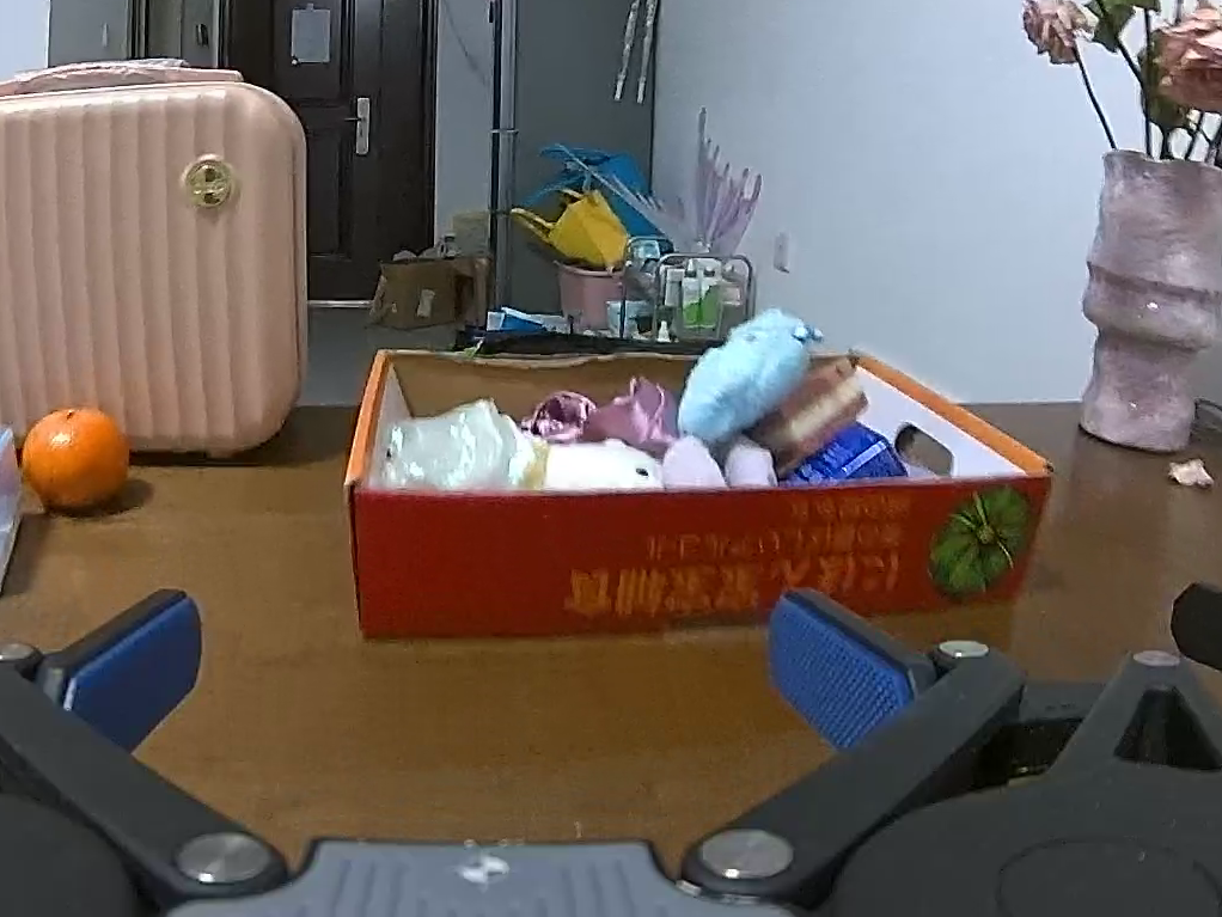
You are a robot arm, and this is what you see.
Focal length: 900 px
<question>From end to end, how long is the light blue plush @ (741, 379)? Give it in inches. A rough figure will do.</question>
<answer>It's about 3 inches long.</answer>
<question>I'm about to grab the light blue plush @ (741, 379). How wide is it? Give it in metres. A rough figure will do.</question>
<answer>0.04 metres wide.</answer>
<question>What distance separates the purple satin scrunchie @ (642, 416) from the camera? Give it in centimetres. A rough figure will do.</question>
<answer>I'd say 48 centimetres.</answer>
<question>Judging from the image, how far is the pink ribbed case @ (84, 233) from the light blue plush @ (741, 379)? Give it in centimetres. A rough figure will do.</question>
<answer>Around 38 centimetres, point to point.</answer>
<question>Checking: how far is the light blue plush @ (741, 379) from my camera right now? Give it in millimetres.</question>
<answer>430 millimetres or so.</answer>
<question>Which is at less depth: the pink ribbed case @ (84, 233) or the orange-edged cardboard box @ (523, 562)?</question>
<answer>The nearer one is the orange-edged cardboard box.</answer>
